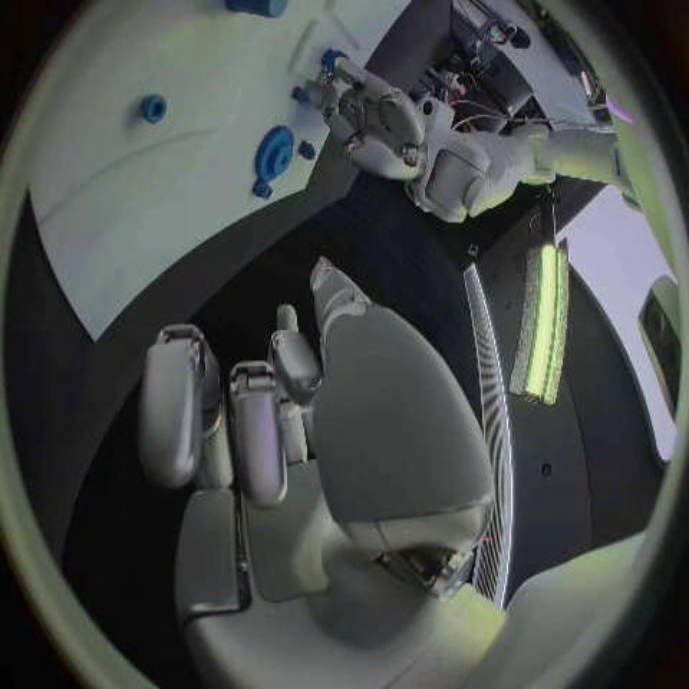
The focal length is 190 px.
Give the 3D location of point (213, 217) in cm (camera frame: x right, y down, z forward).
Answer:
(-14.6, -11.8, 17.8)

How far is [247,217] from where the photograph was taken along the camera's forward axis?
0.844 feet

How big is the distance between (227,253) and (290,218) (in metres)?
0.21

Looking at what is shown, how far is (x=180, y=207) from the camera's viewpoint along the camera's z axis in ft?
0.41

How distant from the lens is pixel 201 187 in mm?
135

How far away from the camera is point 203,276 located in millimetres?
237

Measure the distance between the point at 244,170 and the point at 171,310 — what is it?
17.3 centimetres

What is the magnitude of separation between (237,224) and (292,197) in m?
0.15

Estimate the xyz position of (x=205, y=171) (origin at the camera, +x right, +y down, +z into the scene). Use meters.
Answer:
(-0.125, -0.130, 0.127)

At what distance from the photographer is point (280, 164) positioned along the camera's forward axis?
0.649ft

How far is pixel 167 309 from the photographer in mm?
191

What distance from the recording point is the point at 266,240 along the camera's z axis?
0.37 metres

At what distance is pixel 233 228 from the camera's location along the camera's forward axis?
0.24m

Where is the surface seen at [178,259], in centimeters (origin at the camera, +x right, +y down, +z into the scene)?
(-18.3, -7.8, 16.7)

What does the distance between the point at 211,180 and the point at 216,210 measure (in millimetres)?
39

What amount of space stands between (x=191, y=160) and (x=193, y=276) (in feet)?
0.46

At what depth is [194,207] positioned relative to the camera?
0.467 ft

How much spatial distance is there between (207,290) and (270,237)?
0.578 feet
